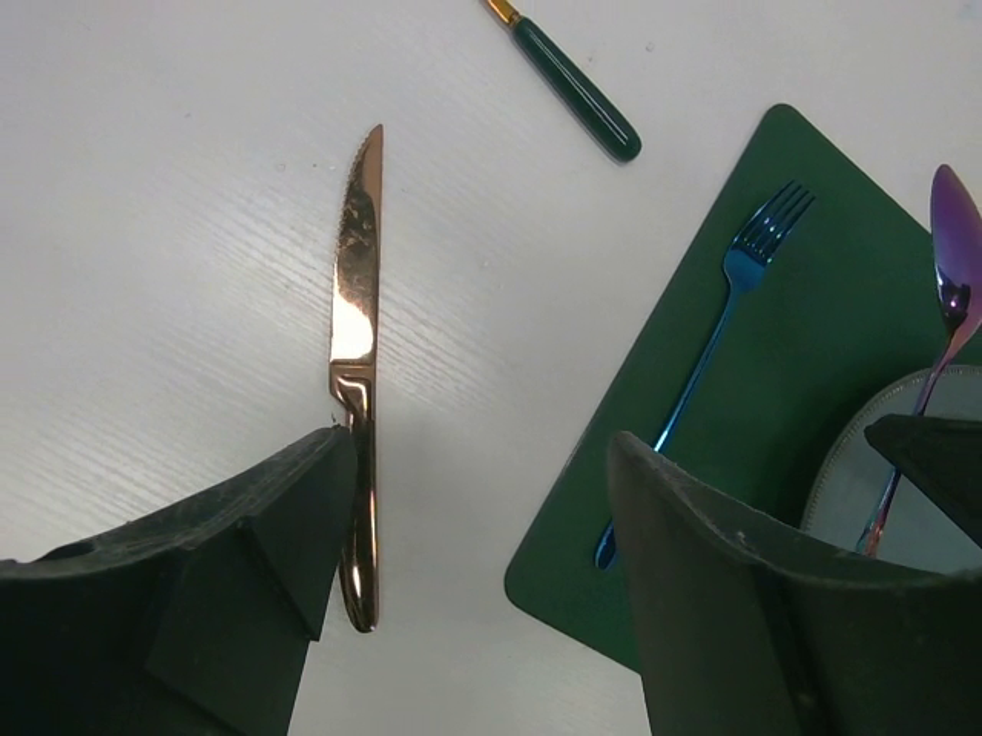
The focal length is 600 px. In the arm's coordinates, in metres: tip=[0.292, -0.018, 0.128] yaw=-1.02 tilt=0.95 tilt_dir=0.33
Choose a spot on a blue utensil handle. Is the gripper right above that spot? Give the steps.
Blue utensil handle: pixel (605, 555)
Spot straight below the gripper: (412, 418)
Offset right in the picture ≈ 0.093 m
Offset up in the picture ≈ -0.068 m
Picture right, in the arm's axes = (cos(yaw), sin(yaw)) = (cos(-1.02), sin(-1.02)) = (0.523, -0.852)
Picture up, in the arm's axes = (-sin(yaw), cos(yaw)) = (0.852, 0.523)
Move = offset right × picture right + offset up × picture up = 0.093 × (0.523, -0.852) + (-0.068) × (0.852, 0.523) = (-0.009, -0.115) m
New position = tip + move = (0.292, -0.018) + (-0.009, -0.115) = (0.283, -0.133) m
Distance to move = √((-0.009)² + (-0.115)²) = 0.115 m
Lined up (within 0.02 m)? 0.115 ≥ 0.02, so no
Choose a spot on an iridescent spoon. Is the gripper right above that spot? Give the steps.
Iridescent spoon: pixel (956, 221)
Spot straight below the gripper: (412, 418)
Offset right in the picture ≈ 0.184 m
Offset up in the picture ≈ 0.075 m
Picture right, in the arm's axes = (cos(yaw), sin(yaw)) = (cos(-1.02), sin(-1.02)) = (0.523, -0.852)
Picture up, in the arm's axes = (-sin(yaw), cos(yaw)) = (0.852, 0.523)
Move = offset right × picture right + offset up × picture up = 0.184 × (0.523, -0.852) + 0.075 × (0.852, 0.523) = (0.160, -0.118) m
New position = tip + move = (0.292, -0.018) + (0.160, -0.118) = (0.452, -0.136) m
Distance to move = √(0.160² + (-0.118)²) = 0.199 m
Lined up (within 0.02 m)? 0.199 ≥ 0.02, so no
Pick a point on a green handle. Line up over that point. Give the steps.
Green handle: pixel (594, 111)
Spot straight below the gripper: (412, 418)
Offset right in the picture ≈ 0.084 m
Offset up in the picture ≈ 0.144 m
Picture right, in the arm's axes = (cos(yaw), sin(yaw)) = (cos(-1.02), sin(-1.02)) = (0.523, -0.852)
Picture up, in the arm's axes = (-sin(yaw), cos(yaw)) = (0.852, 0.523)
Move = offset right × picture right + offset up × picture up = 0.084 × (0.523, -0.852) + 0.144 × (0.852, 0.523) = (0.167, 0.004) m
New position = tip + move = (0.292, -0.018) + (0.167, 0.004) = (0.459, -0.014) m
Distance to move = √(0.167² + 0.004²) = 0.167 m
Lined up already (within 0.02 m)? 0.167 ≥ 0.02, so no
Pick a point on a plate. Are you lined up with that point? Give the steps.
Plate: pixel (922, 540)
Spot straight below the gripper: (412, 418)
Offset right in the picture ≈ 0.287 m
Offset up in the picture ≈ -0.072 m
Picture right, in the arm's axes = (cos(yaw), sin(yaw)) = (cos(-1.02), sin(-1.02)) = (0.523, -0.852)
Picture up, in the arm's axes = (-sin(yaw), cos(yaw)) = (0.852, 0.523)
Move = offset right × picture right + offset up × picture up = 0.287 × (0.523, -0.852) + (-0.072) × (0.852, 0.523) = (0.089, -0.282) m
New position = tip + move = (0.292, -0.018) + (0.089, -0.282) = (0.381, -0.300) m
Distance to move = √(0.089² + (-0.282)²) = 0.296 m
Lined up (within 0.02 m)? 0.296 ≥ 0.02, so no
